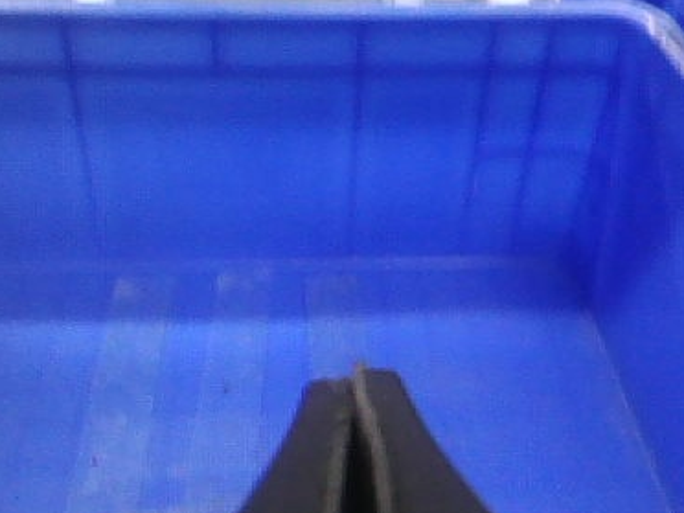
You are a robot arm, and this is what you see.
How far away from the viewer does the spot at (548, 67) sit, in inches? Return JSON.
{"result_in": 16.5}
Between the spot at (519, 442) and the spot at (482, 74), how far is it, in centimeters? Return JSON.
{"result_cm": 16.8}
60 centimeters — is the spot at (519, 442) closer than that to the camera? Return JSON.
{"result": true}
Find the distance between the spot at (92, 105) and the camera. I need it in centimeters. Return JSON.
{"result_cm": 42.0}
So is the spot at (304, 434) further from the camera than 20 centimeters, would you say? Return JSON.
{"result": false}
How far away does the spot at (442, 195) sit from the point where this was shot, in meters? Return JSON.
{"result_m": 0.463}
